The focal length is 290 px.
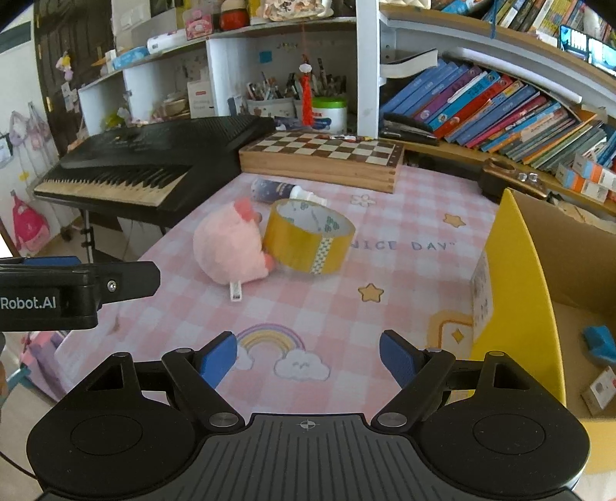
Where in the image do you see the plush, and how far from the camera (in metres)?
[231,247], 0.256 metres

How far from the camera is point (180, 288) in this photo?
0.292 metres

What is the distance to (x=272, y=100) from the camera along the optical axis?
669 millimetres

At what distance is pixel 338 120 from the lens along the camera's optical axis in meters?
0.593

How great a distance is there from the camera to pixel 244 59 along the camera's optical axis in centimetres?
67.3

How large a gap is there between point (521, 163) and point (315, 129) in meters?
0.483

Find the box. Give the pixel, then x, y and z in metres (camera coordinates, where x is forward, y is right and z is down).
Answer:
(539, 293), at (0.123, 0.129, 0.015)

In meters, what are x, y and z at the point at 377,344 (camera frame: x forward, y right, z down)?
(0.235, 0.057, 0.066)

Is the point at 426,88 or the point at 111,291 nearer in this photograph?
the point at 111,291

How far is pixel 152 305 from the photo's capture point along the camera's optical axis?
27.4cm

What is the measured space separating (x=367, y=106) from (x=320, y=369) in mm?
477

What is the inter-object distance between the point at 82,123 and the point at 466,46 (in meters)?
1.834

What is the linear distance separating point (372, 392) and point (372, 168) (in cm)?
33.1

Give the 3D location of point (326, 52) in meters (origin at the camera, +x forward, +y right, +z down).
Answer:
(0.647, 0.048, -0.604)

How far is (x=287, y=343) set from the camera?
0.787ft

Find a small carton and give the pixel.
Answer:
(599, 391)

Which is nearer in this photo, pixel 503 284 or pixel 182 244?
pixel 503 284

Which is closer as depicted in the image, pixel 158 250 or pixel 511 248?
pixel 511 248

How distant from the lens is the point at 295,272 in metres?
0.306

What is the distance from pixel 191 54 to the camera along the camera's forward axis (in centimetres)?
77.3
